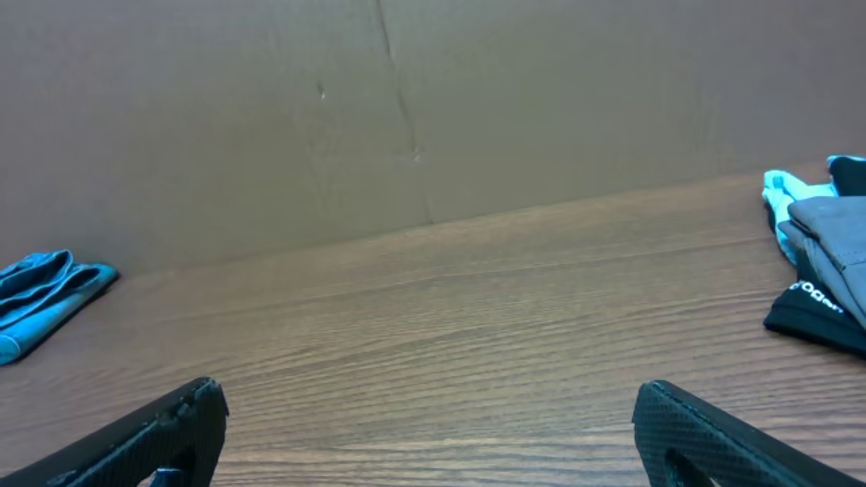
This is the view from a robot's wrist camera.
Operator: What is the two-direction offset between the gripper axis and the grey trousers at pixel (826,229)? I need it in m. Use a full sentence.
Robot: To center the grey trousers at pixel (826,229) on the tool axis, the gripper moves 0.297 m to the right and 0.056 m down.
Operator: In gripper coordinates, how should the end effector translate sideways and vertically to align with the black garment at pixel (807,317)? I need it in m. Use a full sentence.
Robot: In the gripper frame, pointing the fingers straight at the black garment at pixel (807,317) calls for a shift of 0.259 m to the right and 0.100 m down.
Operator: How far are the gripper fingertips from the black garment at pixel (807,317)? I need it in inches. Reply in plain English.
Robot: Straight-line range from the fingertips to the black garment at pixel (807,317): 13.1 in.
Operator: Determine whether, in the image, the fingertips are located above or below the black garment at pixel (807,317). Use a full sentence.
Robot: In the image, the fingertips are below the black garment at pixel (807,317).
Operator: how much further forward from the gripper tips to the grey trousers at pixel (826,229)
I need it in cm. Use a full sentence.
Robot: Along the tool axis, the grey trousers at pixel (826,229) sits beyond the tool tip by 23.2 cm.
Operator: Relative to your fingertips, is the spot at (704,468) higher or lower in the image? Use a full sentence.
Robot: In the image, the spot at (704,468) appears lower than the fingertips.
